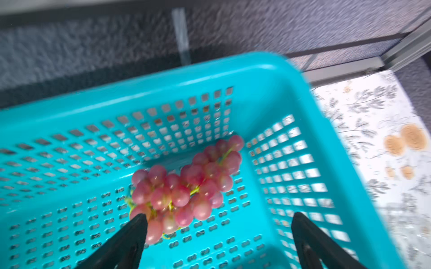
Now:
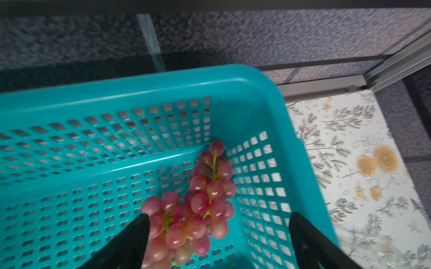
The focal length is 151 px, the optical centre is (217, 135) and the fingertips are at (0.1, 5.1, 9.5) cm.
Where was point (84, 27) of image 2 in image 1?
[124, 27]
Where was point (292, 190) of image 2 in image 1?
[327, 169]
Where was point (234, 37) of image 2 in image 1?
[257, 26]
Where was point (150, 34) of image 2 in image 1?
[181, 30]
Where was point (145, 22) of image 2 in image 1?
[178, 17]
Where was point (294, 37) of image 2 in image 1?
[314, 22]
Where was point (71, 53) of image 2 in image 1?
[109, 54]
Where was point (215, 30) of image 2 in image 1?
[240, 20]
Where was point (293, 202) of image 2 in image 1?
[329, 182]
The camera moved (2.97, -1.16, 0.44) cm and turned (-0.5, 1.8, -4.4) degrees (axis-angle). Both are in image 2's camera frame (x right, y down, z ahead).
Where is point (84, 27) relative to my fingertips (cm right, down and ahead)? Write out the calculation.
In image 1: (124, 27)
Lens distortion: small
Without the rotation = (124, 27) rotated by (0.5, -1.8, 4.4) degrees = (126, 16)
Disparity in x = 126 − 84 = 42 px
Pixels from centre = 126 − 217 = -91 px
Depth = (focal length × move right − pixels from centre × move ahead) / disparity = (151 × 2.97 − (-91) × 0.44) / 42 = (448.47 − (-40.04)) / 42 = 488.51 / 42 = 11.6 cm
Right of the camera ≈ -10.2 cm
Down from the camera ≈ -7.8 cm
From the fingertips = (right, down, depth) − fingertips = (-10.2, -7.8, 11.6) − (0.1, 5.1, 9.5) = (-10.3, -12.9, 2.1) cm
If I closed now, would that point be between the fingertips? no
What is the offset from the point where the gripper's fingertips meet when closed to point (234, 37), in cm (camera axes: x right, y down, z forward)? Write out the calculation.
In image 1: (257, 26)
Lens distortion: small
Without the rotation = (257, 26) rotated by (0.5, -1.8, 4.4) degrees = (260, 28)
Disparity in x = 260 − 234 = 26 px
Pixels from centre = 260 − 217 = 43 px
Depth = (focal length × move right − pixels from centre × move ahead) / disparity = (151 × 2.97 − 43 × 0.44) / 26 = (448.47 − 18.92) / 26 = 429.55 / 26 = 16.5 cm
Right of the camera ≈ 1.8 cm
Down from the camera ≈ -10.1 cm
From the fingertips = (right, down, depth) − fingertips = (1.8, -10.1, 16.5) − (0.1, 5.1, 9.5) = (1.7, -15.2, 7.0) cm
If I closed now, would that point be between the fingertips? no
